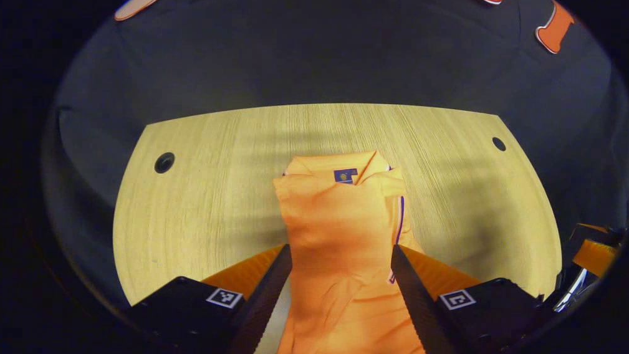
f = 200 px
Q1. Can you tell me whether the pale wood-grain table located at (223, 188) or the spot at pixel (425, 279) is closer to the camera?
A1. The spot at pixel (425, 279) is closer to the camera.

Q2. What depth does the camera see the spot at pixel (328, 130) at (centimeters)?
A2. Estimated at 39.4 cm.

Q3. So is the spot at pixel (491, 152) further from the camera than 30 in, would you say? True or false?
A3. False

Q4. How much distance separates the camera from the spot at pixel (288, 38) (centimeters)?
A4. Roughly 26.2 cm.

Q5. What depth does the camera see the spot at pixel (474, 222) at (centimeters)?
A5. It's about 27.4 cm away.

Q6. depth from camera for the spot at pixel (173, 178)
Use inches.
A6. Roughly 13.3 in.

